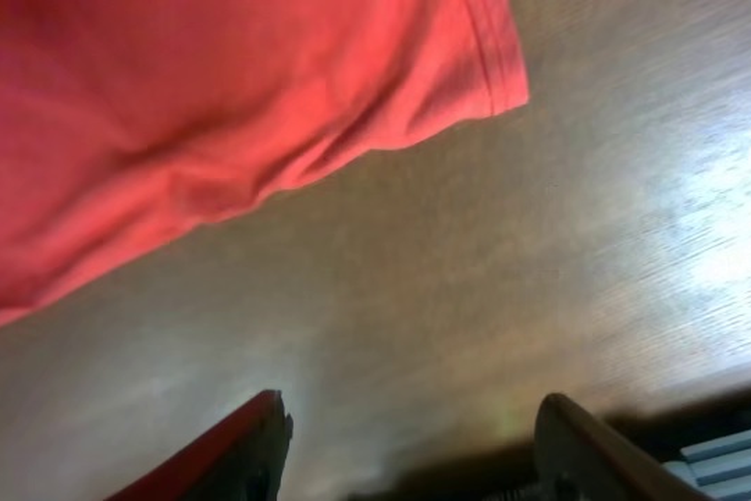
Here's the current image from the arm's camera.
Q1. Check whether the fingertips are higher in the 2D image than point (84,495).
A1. yes

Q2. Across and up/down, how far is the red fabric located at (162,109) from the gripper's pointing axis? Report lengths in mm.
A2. left 118 mm and up 43 mm

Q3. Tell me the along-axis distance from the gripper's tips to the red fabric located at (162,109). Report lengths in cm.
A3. around 14.7 cm

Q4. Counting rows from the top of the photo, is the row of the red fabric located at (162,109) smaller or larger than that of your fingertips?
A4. smaller

